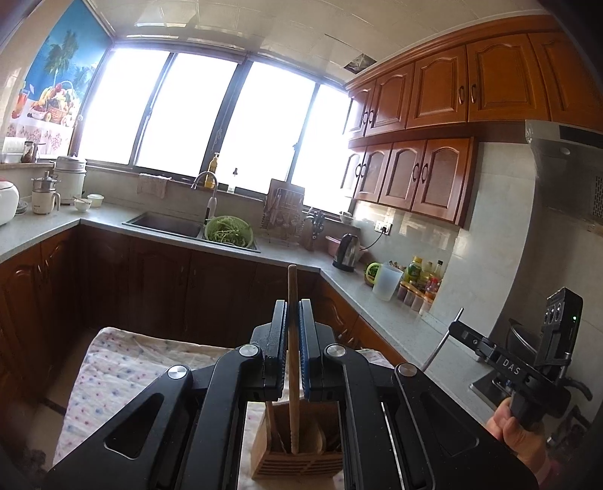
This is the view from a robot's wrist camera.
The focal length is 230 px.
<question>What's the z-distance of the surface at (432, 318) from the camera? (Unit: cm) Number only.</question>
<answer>88.4</answer>
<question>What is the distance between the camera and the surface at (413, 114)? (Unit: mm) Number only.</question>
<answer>963</answer>
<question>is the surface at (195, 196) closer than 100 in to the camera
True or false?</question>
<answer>true</answer>
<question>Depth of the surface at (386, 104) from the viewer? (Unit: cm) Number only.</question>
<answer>120.0</answer>
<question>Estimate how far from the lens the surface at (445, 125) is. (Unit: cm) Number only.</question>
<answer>77.6</answer>
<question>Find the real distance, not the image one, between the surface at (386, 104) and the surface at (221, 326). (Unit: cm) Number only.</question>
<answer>172.6</answer>
